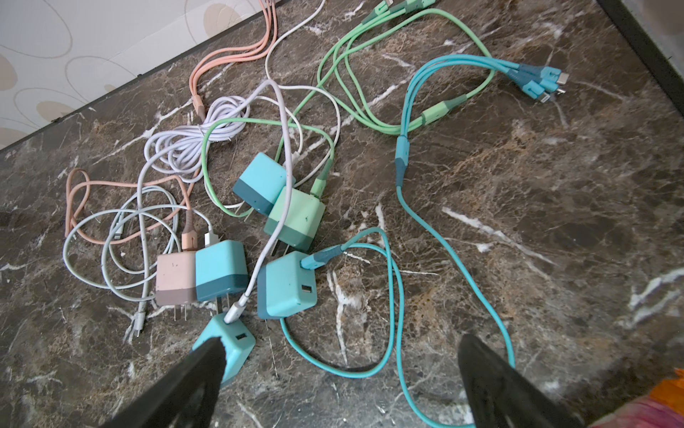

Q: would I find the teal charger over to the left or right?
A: left
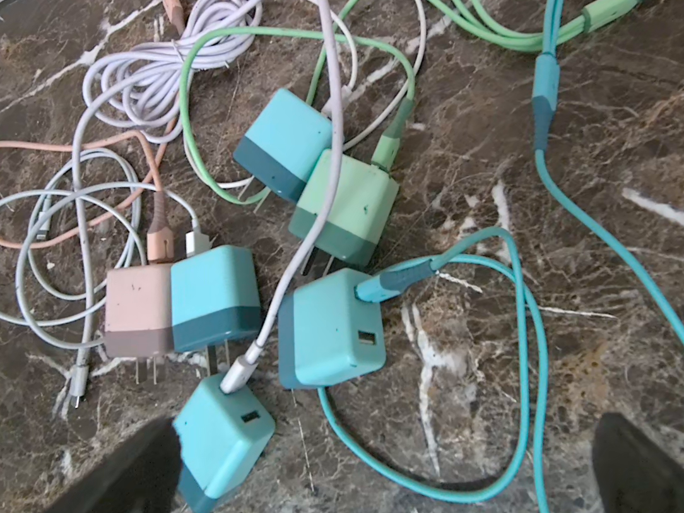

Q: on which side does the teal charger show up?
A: left
